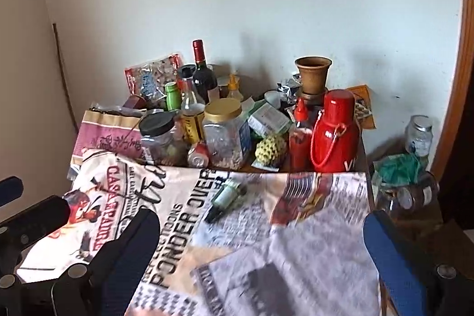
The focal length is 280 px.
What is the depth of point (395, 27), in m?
0.697
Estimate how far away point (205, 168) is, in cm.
67.5
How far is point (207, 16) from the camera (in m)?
0.780
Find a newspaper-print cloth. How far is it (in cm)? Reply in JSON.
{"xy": [268, 292], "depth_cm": 40.0}
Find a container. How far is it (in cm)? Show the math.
Position in the image: (226, 129)
Edges: (219, 99), (234, 169)
Apparent span = sqrt((234 - 219)^2 + (169 - 99)^2) = 72 px
True span: about 17.3 cm
Distance from the camera = focal length * true span / apparent span = 280 * 17.3 / 72 = 67.3 cm
